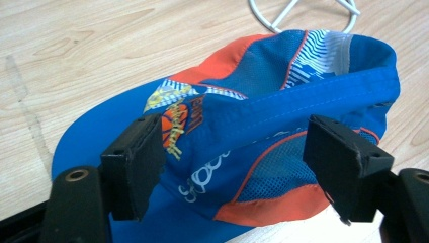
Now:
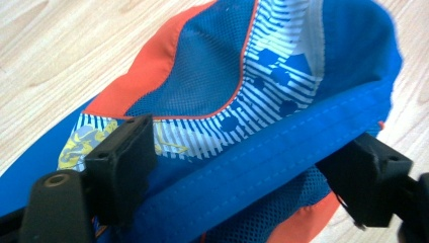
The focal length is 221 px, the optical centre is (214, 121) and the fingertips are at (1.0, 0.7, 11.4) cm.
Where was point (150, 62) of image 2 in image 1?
[217, 63]
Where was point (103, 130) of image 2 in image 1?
[180, 90]
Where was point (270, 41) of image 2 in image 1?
[311, 62]
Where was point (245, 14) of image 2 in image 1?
[296, 43]
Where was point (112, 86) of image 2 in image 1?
[187, 71]
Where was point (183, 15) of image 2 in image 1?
[250, 38]
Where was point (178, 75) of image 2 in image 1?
[238, 74]
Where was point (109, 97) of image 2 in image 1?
[186, 75]
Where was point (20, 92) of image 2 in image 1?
[118, 60]
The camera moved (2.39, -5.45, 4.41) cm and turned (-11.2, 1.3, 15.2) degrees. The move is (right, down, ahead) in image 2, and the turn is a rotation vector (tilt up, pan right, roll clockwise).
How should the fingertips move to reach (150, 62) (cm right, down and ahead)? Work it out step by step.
Same point in image 1: (217, 63)
Lens distortion: small
Corrected for the turn = (217, 63) rotated by (11.2, -1.3, -15.2) degrees = (190, 16)
Shift in y = 16 - 62 = -46 px
Pixels from centre = 16 - 121 = -105 px
Depth = (focal length * move down - pixels from centre * move ahead) / shift = (221 * (-5.45) - (-105) * 4.41) / (-46) = (-1204.45 - (-463.05)) / (-46) = -741.4 / (-46) = 16.1 cm
Right of the camera = (x - centre x) * depth / focal length = (150 - 214) * 16.1 / 221 = -4.7 cm
Down from the camera = (y - centre y) * depth / focal length = (62 - 121) * 16.1 / 221 = -4.3 cm
From the fingertips = (right, down, depth) - fingertips = (-4.7, -4.3, 16.1) - (1.0, 0.7, 11.4) = (-5.7, -5.0, 4.7) cm
Between the fingers? no
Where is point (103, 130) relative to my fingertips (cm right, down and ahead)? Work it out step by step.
Same point in image 1: (180, 90)
Lens distortion: small
Corrected for the turn = (180, 90) rotated by (11.2, -1.3, -15.2) degrees = (160, 56)
Shift in y = 56 - 130 = -74 px
Pixels from centre = 56 - 121 = -65 px
Depth = (focal length * move down - pixels from centre * move ahead) / shift = (221 * (-5.45) - (-65) * 4.41) / (-74) = (-1204.45 - (-286.65)) / (-74) = -917.8 / (-74) = 12.4 cm
Right of the camera = (x - centre x) * depth / focal length = (103 - 214) * 12.4 / 221 = -6.2 cm
Down from the camera = (y - centre y) * depth / focal length = (130 - 121) * 12.4 / 221 = 0.5 cm
From the fingertips = (right, down, depth) - fingertips = (-6.2, 0.5, 12.4) - (1.0, 0.7, 11.4) = (-7.2, -0.2, 1.0) cm
Between the fingers? no
